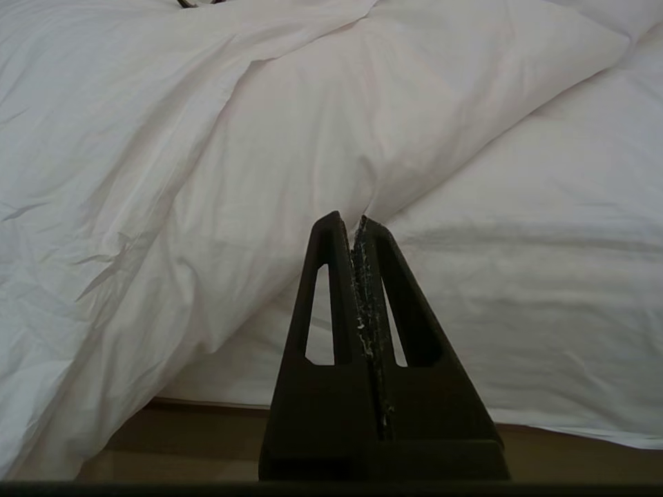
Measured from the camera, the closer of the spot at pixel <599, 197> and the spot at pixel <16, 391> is the spot at pixel <16, 391>.
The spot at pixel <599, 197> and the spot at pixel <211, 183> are 0.288 m apart.
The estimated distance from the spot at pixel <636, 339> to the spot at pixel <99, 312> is 0.408 m.
